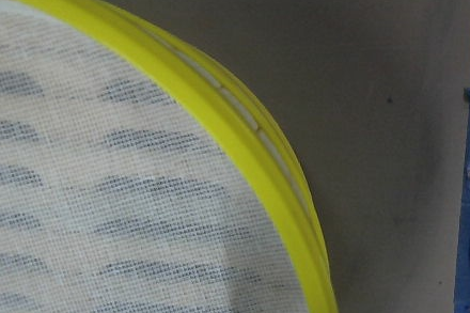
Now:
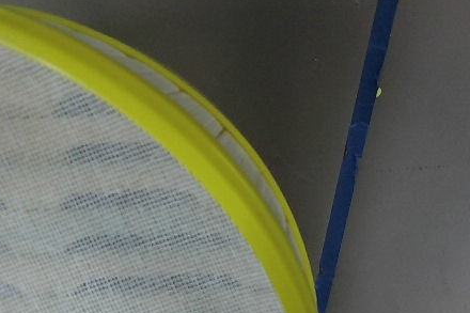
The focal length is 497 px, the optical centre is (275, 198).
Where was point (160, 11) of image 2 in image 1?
out of view
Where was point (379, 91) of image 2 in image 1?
out of view
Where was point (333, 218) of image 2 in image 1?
out of view
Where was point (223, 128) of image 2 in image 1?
moved
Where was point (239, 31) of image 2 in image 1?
out of view
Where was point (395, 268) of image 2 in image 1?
out of view
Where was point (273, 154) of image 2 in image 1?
out of view
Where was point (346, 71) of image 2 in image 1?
out of view
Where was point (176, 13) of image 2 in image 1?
out of view
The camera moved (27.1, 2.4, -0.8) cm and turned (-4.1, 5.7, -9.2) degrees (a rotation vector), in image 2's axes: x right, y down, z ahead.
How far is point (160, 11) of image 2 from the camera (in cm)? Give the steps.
Match in image 1: out of view, so can't triangulate
Depth: about 24.8 cm
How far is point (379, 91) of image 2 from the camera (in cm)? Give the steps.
Match in image 1: out of view, so can't triangulate
Depth: about 26.3 cm
